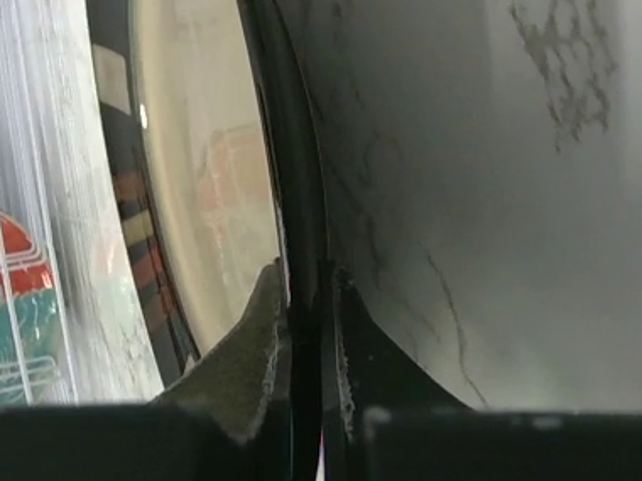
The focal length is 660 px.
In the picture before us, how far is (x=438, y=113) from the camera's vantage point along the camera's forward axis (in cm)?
14.1

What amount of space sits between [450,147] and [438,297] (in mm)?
36

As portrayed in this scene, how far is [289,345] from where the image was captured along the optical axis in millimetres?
100

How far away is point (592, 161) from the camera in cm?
11.2

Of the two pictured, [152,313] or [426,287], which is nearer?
[426,287]

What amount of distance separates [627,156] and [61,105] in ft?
1.40

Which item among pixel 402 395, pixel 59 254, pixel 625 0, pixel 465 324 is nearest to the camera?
pixel 402 395

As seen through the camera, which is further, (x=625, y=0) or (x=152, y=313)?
(x=152, y=313)

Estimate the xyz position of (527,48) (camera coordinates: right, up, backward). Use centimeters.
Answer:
(3.8, 3.5, -11.8)

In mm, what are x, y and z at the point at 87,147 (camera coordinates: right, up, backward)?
(-148, 59, -414)

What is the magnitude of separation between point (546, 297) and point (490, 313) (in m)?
0.02

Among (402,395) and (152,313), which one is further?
(152,313)

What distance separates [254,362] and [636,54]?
7.5 centimetres

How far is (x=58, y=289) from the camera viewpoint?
1.725 feet

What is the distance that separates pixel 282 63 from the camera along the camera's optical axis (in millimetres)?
112

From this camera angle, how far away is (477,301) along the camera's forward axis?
143mm

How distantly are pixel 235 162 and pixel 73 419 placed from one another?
0.565 ft

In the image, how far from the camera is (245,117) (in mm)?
190

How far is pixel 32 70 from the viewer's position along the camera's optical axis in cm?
52.1

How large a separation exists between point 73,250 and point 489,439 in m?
0.51

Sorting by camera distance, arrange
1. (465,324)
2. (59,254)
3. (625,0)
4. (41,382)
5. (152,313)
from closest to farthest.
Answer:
1. (625,0)
2. (465,324)
3. (152,313)
4. (41,382)
5. (59,254)

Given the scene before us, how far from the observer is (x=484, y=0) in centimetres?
12.4

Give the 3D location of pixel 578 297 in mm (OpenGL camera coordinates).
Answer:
(47, -10, -121)
